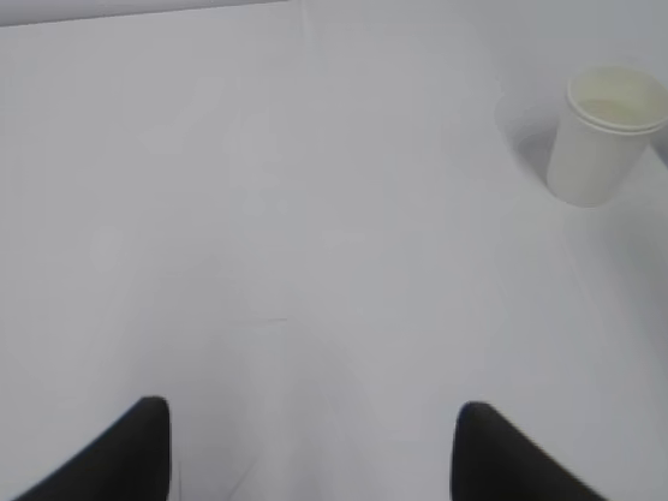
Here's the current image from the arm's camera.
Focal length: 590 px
Prompt: In the real world, how wide is the cup seen at <607, 132>, in centimeters? Round it. Just the number.
Response: 7

Prompt: How far away from the viewer does the cup seen at <607, 132> sit, in centimeters? Round it. Just the number.
Response: 40

